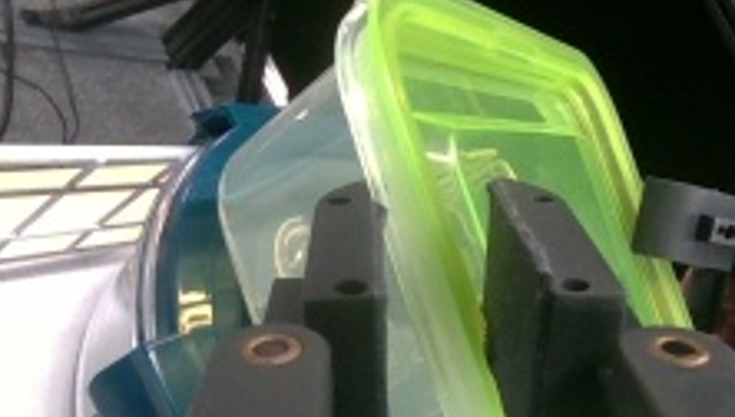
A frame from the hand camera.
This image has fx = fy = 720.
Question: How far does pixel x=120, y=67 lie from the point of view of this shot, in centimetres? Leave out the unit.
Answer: 155.7

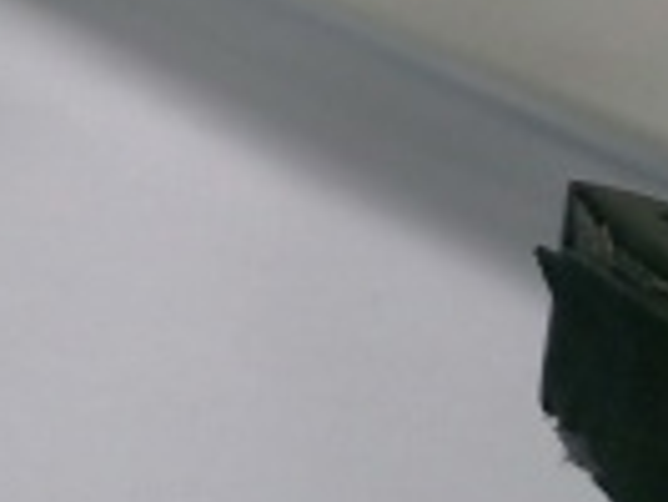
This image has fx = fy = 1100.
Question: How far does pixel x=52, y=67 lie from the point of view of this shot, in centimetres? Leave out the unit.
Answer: 34.0

